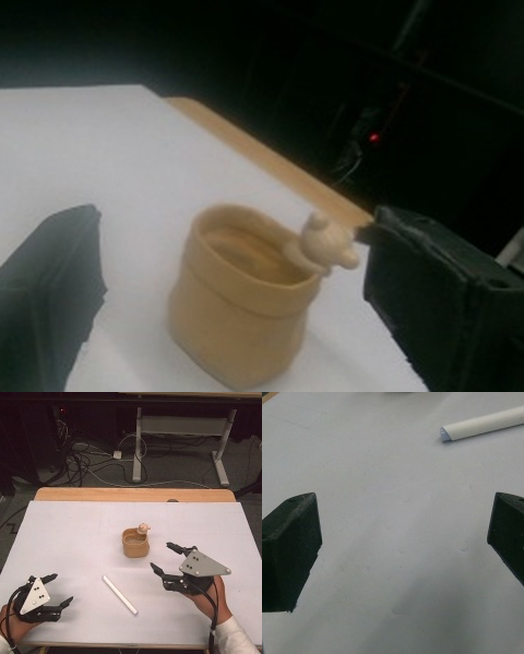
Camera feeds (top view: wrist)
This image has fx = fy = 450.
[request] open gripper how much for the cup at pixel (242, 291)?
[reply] Maybe 7.3 centimetres.
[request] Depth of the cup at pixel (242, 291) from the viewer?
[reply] The depth is 22.5 centimetres.
